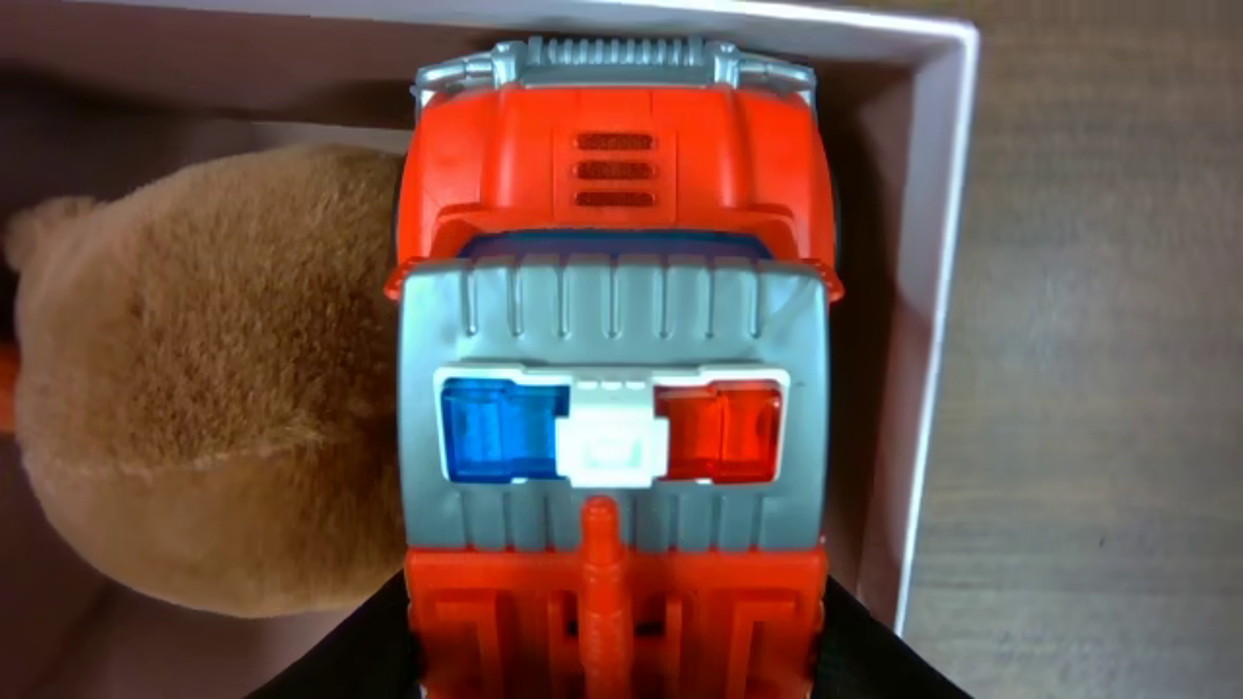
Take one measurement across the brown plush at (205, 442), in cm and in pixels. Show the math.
Actual size ≈ 7.3 cm
Edges: (202, 166), (207, 609)
Size in pixels = √((207 - 202)² + (609 - 166)²) = 443 px
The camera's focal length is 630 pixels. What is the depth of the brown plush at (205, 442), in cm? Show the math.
Depth = focal length · actual size / size in pixels = 630 · 7.3 / 443 = 10.4 cm
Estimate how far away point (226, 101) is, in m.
0.146
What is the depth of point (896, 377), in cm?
9.8
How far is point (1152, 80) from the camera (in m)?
0.171
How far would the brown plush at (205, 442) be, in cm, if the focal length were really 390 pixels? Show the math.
Depth = focal length · actual size / size in pixels = 390 · 7.3 / 443 = 6.4 cm
